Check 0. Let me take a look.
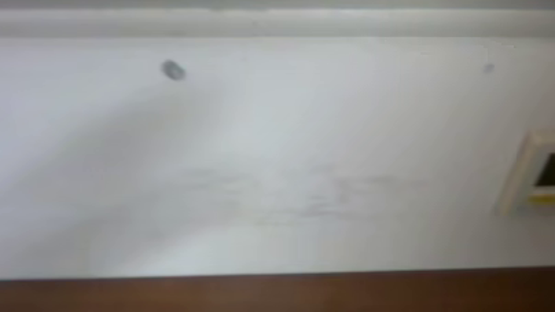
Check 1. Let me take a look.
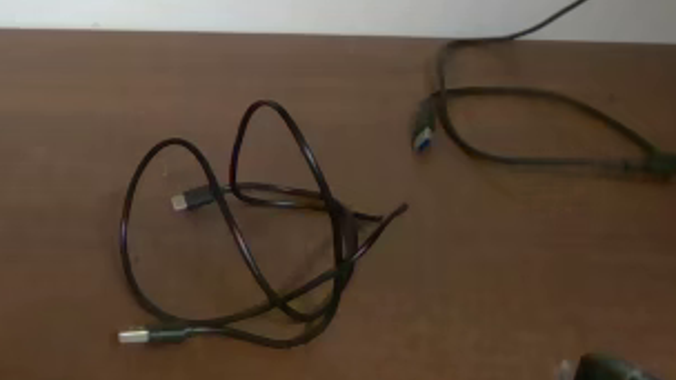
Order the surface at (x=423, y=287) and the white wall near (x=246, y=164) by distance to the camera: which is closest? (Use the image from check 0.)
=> Going with the white wall near (x=246, y=164).
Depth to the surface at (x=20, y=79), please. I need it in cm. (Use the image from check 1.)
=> The camera is 51.4 cm from the surface at (x=20, y=79).
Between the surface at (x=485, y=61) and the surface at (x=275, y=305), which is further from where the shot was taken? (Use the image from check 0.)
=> The surface at (x=275, y=305).
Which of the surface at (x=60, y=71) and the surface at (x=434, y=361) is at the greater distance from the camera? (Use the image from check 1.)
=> the surface at (x=60, y=71)
